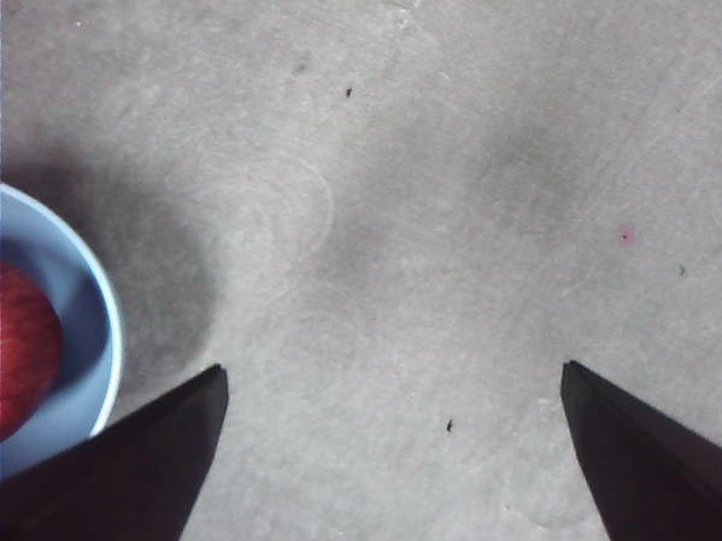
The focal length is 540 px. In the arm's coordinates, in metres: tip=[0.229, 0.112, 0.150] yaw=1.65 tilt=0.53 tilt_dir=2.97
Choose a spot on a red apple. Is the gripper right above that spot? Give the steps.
Red apple: pixel (30, 329)
Where the gripper would land: (353, 351)
Error right in the image ≈ -0.114 m
Error up in the image ≈ 0.009 m
Image right, in the arm's axes = (cos(yaw), sin(yaw)) = (cos(1.65), sin(1.65)) = (-0.079, 0.997)
Image up, in the arm's axes = (-sin(yaw), cos(yaw)) = (-0.997, -0.079)
Move = error right * image right + error up * image up = -0.114 * (-0.079, 0.997) + 0.009 * (-0.997, -0.079) = (0.000, -0.114) m
New position = tip + move = (0.229, 0.112) + (0.000, -0.114) = (0.229, -0.002) m
Distance to move = sqrt(0.000^2 + (-0.114)^2) = 0.114 m
Lined up (within 0.02 m)? 0.114 >= 0.02, so no
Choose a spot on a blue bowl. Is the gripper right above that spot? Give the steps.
Blue bowl: pixel (39, 242)
Where the gripper would land: (353, 351)
Error right in the image ≈ -0.124 m
Error up in the image ≈ 0.042 m
Image right, in the arm's axes = (cos(yaw), sin(yaw)) = (cos(1.65), sin(1.65)) = (-0.079, 0.997)
Image up, in the arm's axes = (-sin(yaw), cos(yaw)) = (-0.997, -0.079)
Move = error right * image right + error up * image up = -0.124 * (-0.079, 0.997) + 0.042 * (-0.997, -0.079) = (-0.032, -0.127) m
New position = tip + move = (0.229, 0.112) + (-0.032, -0.127) = (0.197, -0.015) m
Distance to move = sqrt((-0.032)^2 + (-0.127)^2) = 0.131 m
Lined up (within 0.02 m)? 0.131 >= 0.02, so no
